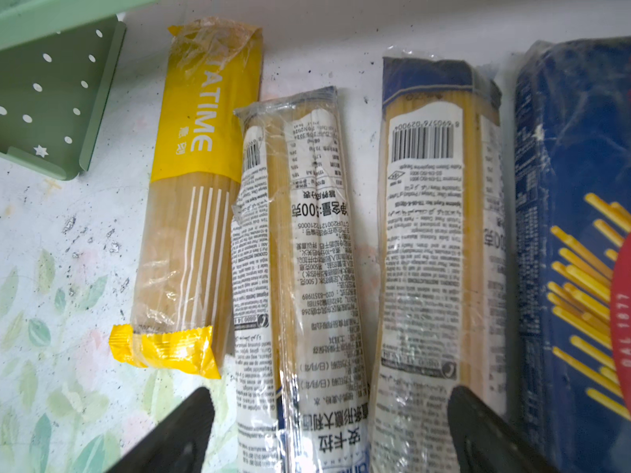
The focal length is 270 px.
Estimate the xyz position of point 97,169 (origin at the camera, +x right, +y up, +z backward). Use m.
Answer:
(-0.217, 0.062, -0.282)

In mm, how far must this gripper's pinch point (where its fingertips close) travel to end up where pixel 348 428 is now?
53

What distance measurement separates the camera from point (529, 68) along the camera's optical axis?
0.14m

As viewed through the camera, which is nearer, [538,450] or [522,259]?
[538,450]

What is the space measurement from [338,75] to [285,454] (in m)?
0.24

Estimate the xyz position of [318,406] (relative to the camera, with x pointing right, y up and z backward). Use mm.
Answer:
(2, -82, -133)

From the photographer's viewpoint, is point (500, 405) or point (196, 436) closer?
point (196, 436)

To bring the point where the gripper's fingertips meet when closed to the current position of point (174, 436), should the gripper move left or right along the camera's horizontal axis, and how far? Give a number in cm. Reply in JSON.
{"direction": "left", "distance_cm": 4.2}

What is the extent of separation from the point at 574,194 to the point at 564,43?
3.01 inches

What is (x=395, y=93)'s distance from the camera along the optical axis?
15.5 cm

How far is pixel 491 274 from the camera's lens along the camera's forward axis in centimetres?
12.1

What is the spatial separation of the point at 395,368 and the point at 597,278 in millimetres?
90

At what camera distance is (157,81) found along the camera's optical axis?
28.7 cm

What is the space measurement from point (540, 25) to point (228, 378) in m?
0.31

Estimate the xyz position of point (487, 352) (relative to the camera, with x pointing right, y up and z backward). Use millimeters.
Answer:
(77, -49, -113)

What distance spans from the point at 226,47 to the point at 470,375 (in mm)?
271

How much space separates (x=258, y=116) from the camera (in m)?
0.19

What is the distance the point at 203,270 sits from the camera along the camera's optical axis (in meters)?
0.17

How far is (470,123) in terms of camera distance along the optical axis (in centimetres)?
13.7

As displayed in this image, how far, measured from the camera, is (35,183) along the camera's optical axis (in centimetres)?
31.0

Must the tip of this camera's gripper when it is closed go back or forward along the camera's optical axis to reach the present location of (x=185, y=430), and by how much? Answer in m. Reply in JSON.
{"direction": "back", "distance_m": 0.017}

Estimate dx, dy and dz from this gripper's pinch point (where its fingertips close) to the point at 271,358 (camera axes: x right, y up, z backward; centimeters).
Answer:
(-2.8, -0.6, -5.0)

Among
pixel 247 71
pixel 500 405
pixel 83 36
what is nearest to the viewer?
pixel 500 405

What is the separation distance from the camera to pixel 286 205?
0.16 m

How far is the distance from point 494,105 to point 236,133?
6.75 inches

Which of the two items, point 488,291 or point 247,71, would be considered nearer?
point 488,291

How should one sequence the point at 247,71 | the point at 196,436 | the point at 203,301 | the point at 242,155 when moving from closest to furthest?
the point at 196,436, the point at 203,301, the point at 242,155, the point at 247,71
